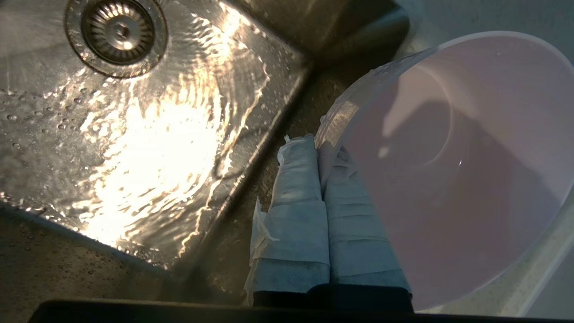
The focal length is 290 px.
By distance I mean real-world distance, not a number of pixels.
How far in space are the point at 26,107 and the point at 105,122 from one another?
3.66 inches

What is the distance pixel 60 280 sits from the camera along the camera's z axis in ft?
1.276

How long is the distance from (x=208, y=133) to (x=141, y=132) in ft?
0.300

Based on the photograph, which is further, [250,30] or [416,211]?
[250,30]

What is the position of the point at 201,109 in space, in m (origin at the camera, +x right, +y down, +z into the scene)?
(-0.124, -0.075, 0.409)

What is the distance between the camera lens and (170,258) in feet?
1.376

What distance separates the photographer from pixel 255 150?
0.431 m

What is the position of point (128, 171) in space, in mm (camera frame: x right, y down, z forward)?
(-226, 13, 406)

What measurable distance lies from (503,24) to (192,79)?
1.146 ft

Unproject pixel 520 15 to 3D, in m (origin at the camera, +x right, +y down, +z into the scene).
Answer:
(0.180, -0.113, 0.222)

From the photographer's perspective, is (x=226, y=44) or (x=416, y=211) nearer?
(x=416, y=211)

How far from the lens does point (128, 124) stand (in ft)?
1.300

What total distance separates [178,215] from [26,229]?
194mm

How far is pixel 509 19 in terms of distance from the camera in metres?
0.221

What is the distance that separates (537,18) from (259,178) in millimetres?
337

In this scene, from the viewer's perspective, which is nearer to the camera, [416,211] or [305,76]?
[416,211]

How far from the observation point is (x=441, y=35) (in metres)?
0.215

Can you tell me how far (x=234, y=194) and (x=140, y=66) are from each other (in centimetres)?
21.7

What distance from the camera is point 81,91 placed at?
1.235 feet

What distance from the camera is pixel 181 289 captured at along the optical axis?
0.417m

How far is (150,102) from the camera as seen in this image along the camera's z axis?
1.302 feet
